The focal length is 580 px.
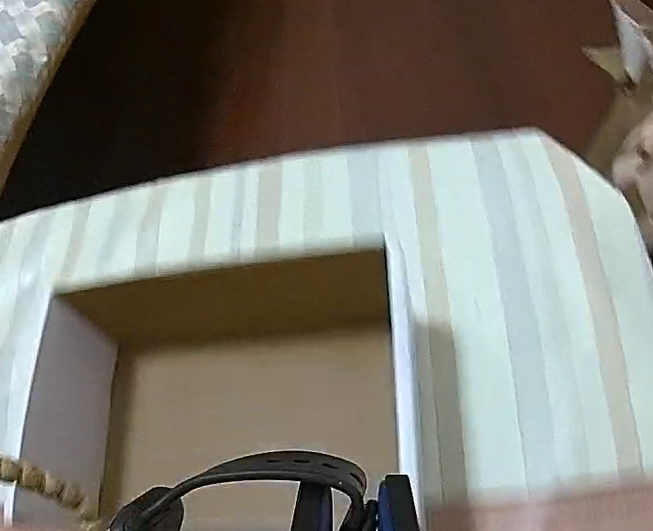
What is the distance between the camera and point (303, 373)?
0.960ft

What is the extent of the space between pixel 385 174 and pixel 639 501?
0.234 metres

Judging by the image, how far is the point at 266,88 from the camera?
114.0cm

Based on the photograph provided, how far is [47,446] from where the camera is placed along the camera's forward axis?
23.9 cm

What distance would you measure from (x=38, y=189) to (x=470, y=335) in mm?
1116

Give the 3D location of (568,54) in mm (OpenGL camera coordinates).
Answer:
(474, 437, -1038)

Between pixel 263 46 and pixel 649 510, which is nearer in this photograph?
pixel 649 510

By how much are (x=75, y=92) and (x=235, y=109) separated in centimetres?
49.6

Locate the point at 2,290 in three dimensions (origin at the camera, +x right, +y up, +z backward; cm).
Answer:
(-24.0, -1.2, -38.2)

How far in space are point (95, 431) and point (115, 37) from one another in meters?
1.427

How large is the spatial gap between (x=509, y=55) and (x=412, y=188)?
86.7 centimetres

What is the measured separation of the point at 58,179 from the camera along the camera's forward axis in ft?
3.723

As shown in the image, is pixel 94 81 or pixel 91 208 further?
pixel 94 81

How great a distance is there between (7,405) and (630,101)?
75.5cm

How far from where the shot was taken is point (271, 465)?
13.6cm

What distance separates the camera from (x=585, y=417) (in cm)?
24.8

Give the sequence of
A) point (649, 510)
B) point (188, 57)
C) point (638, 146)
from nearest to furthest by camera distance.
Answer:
1. point (649, 510)
2. point (638, 146)
3. point (188, 57)

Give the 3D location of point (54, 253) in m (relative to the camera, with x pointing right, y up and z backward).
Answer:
(-0.196, 0.014, -0.388)

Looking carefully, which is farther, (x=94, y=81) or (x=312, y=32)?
(x=94, y=81)

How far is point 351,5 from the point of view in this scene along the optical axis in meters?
1.259

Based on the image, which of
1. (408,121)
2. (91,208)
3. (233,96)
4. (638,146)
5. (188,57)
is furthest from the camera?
(188,57)

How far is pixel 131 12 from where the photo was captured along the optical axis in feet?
4.891

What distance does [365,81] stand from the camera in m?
1.092
